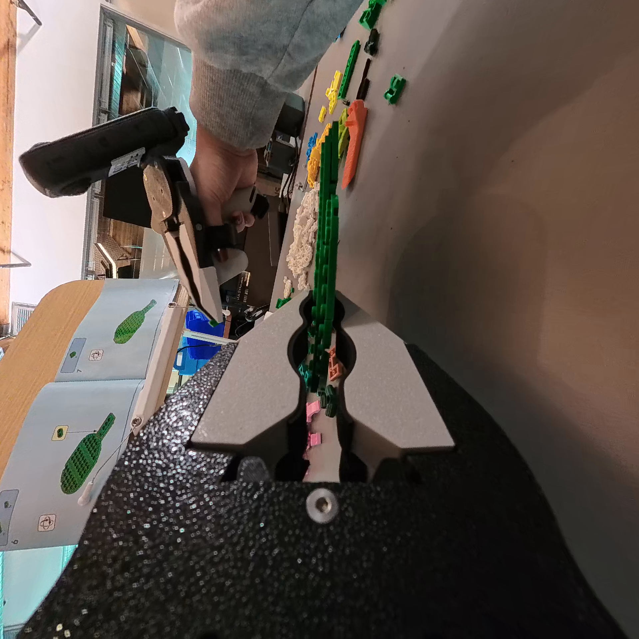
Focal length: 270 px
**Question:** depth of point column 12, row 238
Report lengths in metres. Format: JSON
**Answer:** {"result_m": 2.955}

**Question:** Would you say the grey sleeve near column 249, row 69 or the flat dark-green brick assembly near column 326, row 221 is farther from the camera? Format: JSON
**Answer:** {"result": "grey sleeve"}

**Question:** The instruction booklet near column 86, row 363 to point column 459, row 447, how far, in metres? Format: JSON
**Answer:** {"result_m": 0.499}

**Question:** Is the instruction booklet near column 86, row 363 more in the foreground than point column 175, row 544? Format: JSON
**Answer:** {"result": false}

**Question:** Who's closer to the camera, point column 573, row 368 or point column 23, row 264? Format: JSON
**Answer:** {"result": "point column 573, row 368"}

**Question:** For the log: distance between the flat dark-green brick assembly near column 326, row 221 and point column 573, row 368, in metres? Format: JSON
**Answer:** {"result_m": 0.095}

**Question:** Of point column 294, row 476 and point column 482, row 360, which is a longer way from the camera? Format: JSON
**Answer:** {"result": "point column 294, row 476"}

